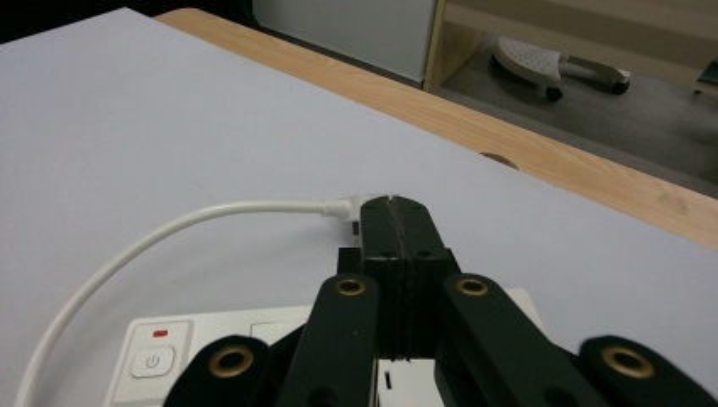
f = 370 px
Answer: to be horizontally centred in the photo, the power button moves right.
To be horizontally centred in the photo, the power strip would need to move right.
